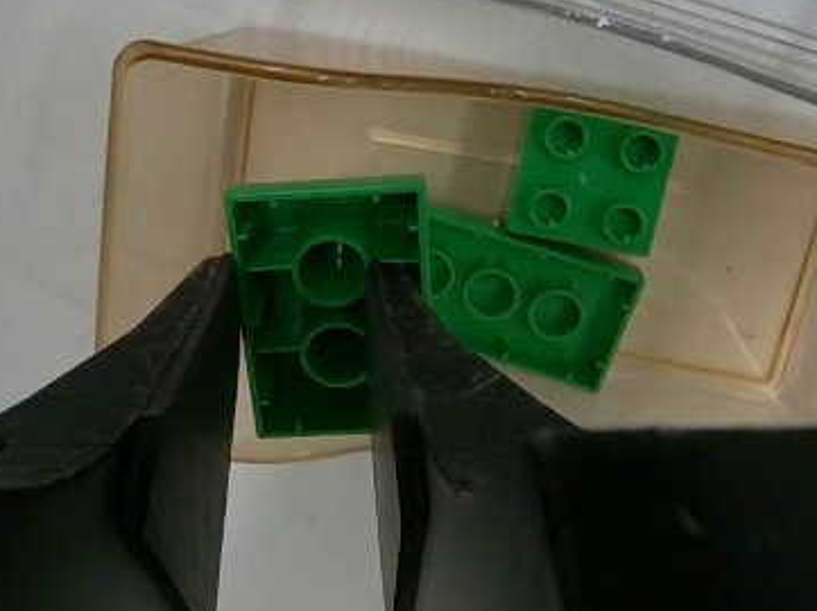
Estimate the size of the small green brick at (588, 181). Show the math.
Actual size: about 3.1 cm
Opposite edges: (522, 166), (663, 198)
Size in the image = sqrt((663 - 522)^2 + (198 - 166)^2) = 145 px
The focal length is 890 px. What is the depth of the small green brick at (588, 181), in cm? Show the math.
Distance = focal length * actual size / size in the image = 890 * 3.1 / 145 = 19.0 cm
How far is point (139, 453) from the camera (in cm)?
7.7
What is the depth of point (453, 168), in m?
0.215
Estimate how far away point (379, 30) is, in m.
0.211
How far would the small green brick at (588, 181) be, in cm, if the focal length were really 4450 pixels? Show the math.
Distance = focal length * actual size / size in the image = 4450 * 3.1 / 145 = 95.1 cm
